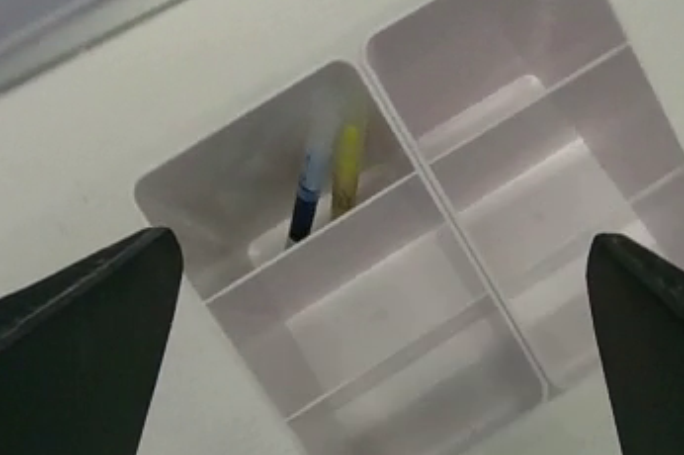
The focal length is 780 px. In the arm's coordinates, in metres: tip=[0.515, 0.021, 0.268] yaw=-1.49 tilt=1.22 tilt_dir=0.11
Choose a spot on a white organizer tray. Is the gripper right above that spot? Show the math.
White organizer tray: at (426, 317)
Where the gripper would land: (436, 358)
Error right in the image ~ -0.004 m
Error up in the image ~ 0.019 m
Image right, in the arm's axes = (cos(yaw), sin(yaw)) = (cos(-1.49), sin(-1.49)) = (0.081, -0.997)
Image up, in the arm's axes = (-sin(yaw), cos(yaw)) = (0.997, 0.081)
Move = error right * image right + error up * image up = -0.004 * (0.081, -0.997) + 0.019 * (0.997, 0.081) = (0.019, 0.006) m
Target = tip + move = (0.515, 0.021) + (0.019, 0.006) = (0.534, 0.027) m
Distance to move = sqrt(0.019**2 + 0.006**2) = 0.01992 m
Lined up (within 0.02 m)? 0.01992 < 0.02, so yes
